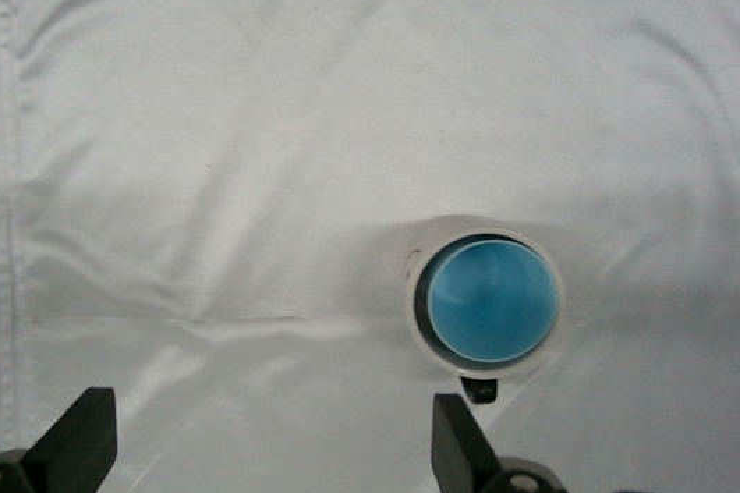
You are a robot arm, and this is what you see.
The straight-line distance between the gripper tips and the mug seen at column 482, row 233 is 7.8 inches.
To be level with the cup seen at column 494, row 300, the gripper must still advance 6.2 inches.
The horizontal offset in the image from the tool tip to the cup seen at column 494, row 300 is 4.7 inches to the right.
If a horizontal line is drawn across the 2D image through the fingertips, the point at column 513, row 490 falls below it.
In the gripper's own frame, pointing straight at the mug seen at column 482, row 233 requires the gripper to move up.
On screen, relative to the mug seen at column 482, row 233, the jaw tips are lower.
